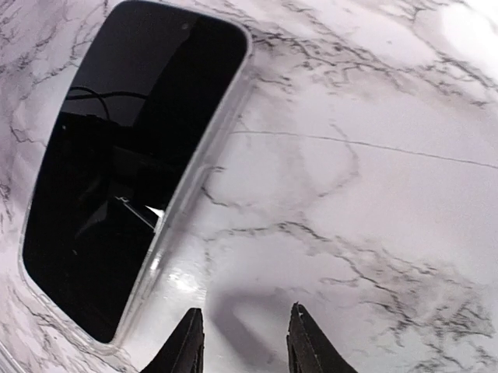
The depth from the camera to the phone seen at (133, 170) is 91 millimeters.
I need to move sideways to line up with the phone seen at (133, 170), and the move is 40 millimeters left.
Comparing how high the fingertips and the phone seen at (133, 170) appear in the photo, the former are lower.
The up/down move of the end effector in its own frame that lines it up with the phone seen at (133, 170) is 52 millimeters up.
